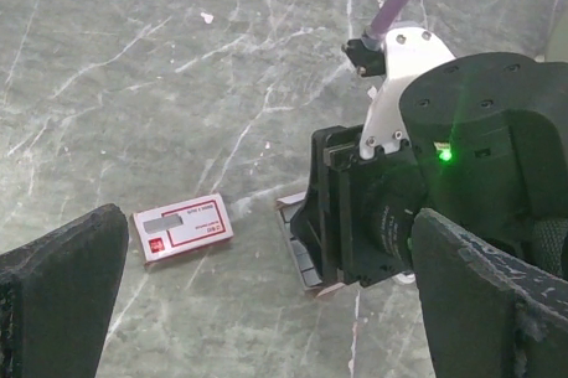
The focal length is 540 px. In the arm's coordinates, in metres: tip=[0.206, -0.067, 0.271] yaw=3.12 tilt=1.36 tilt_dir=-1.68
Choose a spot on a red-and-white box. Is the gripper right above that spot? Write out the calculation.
Red-and-white box: pixel (186, 226)
Where the gripper would land: (127, 335)
Error right in the image ≈ 0.029 m
Error up in the image ≈ 0.078 m
Image right, in the arm's axes = (cos(yaw), sin(yaw)) = (cos(3.12), sin(3.12)) = (-1.000, 0.022)
Image up, in the arm's axes = (-sin(yaw), cos(yaw)) = (-0.022, -1.000)
Move = error right × image right + error up × image up = 0.029 × (-1.000, 0.022) + 0.078 × (-0.022, -1.000) = (-0.031, -0.077) m
Goal = tip + move = (0.206, -0.067) + (-0.031, -0.077) = (0.175, -0.144) m
Length of the move = √((-0.031)² + (-0.077)²) = 0.083 m
Lined up (within 0.02 m)? 0.083 ≥ 0.02, so no
